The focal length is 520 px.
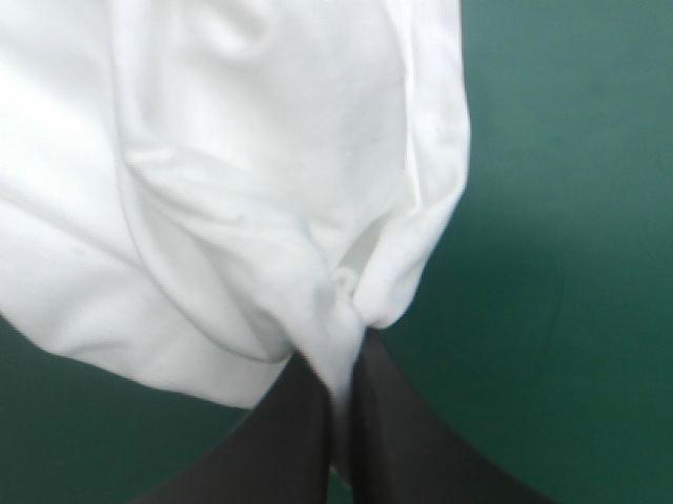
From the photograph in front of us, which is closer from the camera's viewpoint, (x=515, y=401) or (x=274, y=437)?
(x=274, y=437)

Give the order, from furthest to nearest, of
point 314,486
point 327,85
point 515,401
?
point 515,401
point 327,85
point 314,486

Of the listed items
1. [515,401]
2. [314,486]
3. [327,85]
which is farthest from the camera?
[515,401]

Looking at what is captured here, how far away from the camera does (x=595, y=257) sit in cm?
15.3

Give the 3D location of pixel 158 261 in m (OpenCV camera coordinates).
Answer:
(-0.048, 0.009, 0.141)

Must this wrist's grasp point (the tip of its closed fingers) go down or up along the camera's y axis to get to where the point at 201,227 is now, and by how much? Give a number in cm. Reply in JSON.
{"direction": "up", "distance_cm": 3.2}

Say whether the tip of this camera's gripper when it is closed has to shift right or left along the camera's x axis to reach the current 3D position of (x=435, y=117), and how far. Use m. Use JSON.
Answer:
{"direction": "right", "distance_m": 0.025}

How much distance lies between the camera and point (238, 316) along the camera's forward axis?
0.14 m

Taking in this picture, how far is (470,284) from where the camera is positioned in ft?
0.52

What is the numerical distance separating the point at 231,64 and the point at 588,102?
0.10 m

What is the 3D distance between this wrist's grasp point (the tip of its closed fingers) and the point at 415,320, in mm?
49

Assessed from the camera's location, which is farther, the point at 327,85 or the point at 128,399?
the point at 128,399

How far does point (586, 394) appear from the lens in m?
0.16

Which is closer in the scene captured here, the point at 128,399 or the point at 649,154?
the point at 649,154

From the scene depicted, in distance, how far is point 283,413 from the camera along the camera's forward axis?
82 millimetres

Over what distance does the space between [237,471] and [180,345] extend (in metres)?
0.09

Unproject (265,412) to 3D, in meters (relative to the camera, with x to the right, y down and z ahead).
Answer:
(-0.011, 0.029, 0.082)

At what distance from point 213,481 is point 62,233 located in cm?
10.8

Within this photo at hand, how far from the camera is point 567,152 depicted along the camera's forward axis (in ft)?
0.48

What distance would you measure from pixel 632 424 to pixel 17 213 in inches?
7.68

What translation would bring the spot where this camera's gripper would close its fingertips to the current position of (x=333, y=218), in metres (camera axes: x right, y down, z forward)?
(-0.002, -0.034, 0.014)

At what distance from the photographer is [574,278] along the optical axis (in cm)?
15.6

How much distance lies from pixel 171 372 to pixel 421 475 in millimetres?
105

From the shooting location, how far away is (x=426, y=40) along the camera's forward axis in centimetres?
13.7

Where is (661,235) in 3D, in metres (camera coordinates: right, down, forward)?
(0.093, 0.002, 0.149)

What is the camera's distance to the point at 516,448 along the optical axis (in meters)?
0.17

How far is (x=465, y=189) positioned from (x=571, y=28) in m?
0.05
